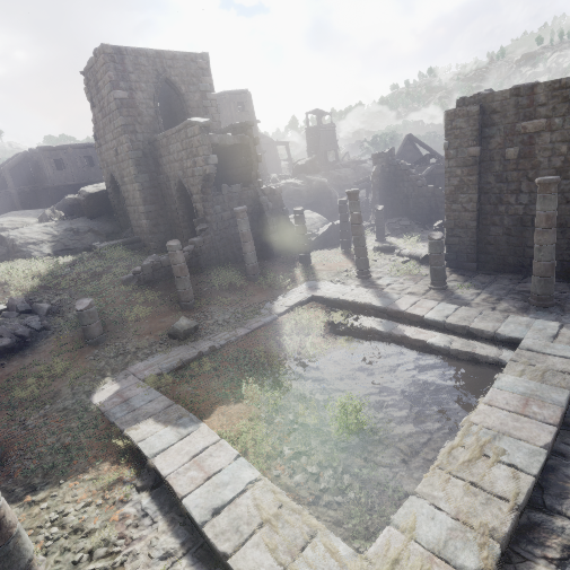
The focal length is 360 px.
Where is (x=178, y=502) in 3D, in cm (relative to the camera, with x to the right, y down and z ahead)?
(-174, 358, 606)

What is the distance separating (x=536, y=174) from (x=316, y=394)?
1128 centimetres

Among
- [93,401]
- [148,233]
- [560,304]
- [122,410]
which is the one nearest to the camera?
[122,410]

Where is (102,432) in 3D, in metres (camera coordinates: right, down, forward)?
(-4.18, 3.38, 8.44)

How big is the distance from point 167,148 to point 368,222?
49.8 feet

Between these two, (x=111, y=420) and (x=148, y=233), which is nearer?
(x=111, y=420)

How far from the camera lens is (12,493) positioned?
696 centimetres

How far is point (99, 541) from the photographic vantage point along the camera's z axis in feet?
19.1

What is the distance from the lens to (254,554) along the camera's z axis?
4.99 metres

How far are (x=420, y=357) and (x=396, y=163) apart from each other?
2020 cm

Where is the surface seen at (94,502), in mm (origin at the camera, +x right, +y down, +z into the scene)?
(-3403, 3887, 6608)

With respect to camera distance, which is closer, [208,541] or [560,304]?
[208,541]

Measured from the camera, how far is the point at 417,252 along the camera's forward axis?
1766 centimetres

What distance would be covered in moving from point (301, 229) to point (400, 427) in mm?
12069

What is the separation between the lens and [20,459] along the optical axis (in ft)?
25.6

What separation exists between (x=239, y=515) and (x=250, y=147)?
1668cm

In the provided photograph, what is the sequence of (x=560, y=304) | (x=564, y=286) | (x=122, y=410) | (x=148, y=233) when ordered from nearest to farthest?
(x=122, y=410), (x=560, y=304), (x=564, y=286), (x=148, y=233)

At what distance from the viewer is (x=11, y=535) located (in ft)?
16.9

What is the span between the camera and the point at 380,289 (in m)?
14.7

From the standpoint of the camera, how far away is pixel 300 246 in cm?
1839

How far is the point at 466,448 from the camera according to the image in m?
6.10

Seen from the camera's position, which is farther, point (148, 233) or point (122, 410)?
point (148, 233)

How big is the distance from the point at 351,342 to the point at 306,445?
4.57 metres
